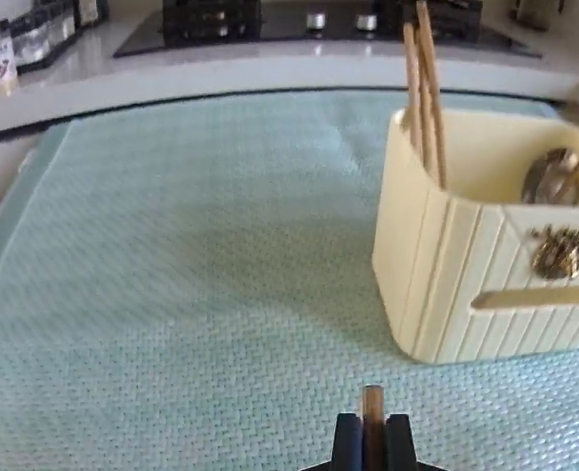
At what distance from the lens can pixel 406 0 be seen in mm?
839

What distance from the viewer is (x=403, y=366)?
0.963 feet

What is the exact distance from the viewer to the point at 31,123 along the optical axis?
641 millimetres

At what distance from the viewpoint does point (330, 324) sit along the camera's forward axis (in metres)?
0.323

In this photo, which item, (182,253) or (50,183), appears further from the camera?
(50,183)

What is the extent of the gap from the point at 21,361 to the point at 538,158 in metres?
0.418

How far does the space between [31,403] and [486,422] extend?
0.298 m

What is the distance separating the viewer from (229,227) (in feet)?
1.371

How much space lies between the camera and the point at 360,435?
107mm

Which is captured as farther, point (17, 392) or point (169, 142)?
point (169, 142)

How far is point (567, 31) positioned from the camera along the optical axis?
98.5 cm

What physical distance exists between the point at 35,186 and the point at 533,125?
1.680 ft

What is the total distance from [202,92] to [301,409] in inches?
20.04

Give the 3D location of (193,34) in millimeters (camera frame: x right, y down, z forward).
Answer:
(-175, -350, 766)

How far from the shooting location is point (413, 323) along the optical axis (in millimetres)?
281

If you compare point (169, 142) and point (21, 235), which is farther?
point (169, 142)

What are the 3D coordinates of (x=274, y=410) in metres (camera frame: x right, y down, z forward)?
(-0.011, 0.103, 0.270)

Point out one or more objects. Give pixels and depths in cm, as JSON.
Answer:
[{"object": "teal mat", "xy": [141, 338], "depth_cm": 31.6}, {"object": "spoon", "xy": [553, 175], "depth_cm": 32.2}, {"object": "stove", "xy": [293, 21], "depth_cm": 84.2}]
